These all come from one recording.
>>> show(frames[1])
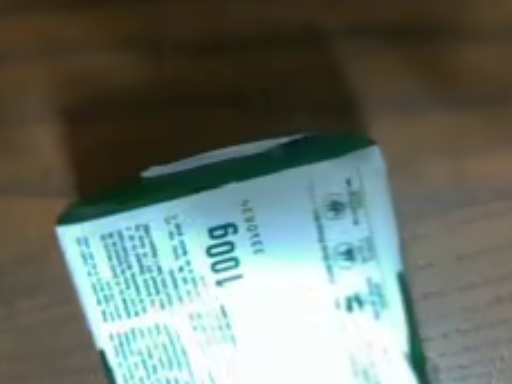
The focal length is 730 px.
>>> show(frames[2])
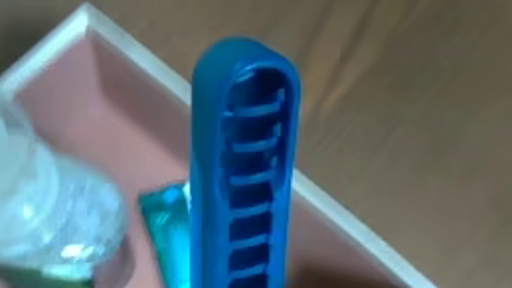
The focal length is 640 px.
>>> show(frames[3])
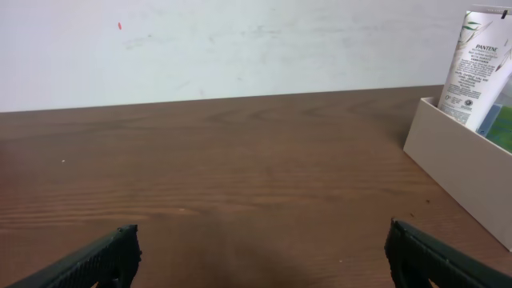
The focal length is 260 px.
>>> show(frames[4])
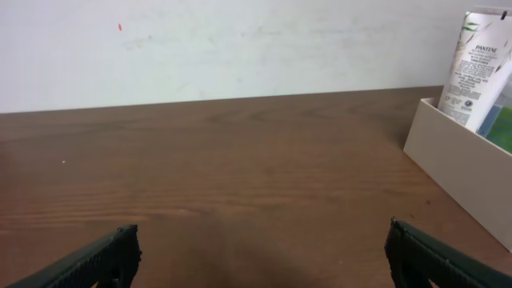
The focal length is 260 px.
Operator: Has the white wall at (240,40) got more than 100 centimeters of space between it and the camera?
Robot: no
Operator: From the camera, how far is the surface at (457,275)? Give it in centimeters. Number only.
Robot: 6.3
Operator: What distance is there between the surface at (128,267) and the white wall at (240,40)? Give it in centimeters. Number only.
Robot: 52.2
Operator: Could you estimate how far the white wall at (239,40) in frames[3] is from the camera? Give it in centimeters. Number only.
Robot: 54.0
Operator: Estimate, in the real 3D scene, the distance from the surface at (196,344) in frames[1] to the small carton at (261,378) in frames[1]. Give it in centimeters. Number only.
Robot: 1.3
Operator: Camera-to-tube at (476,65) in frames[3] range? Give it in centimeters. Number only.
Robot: 29.6
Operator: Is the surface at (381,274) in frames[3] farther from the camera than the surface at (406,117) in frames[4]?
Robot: no
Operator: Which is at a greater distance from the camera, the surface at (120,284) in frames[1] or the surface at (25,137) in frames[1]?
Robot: surface at (25,137) in frames[1]
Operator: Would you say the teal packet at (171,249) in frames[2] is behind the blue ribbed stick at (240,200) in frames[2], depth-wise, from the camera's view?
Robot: yes
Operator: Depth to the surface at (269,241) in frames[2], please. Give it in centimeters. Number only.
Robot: 7.6
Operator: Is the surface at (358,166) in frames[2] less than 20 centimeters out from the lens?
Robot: no
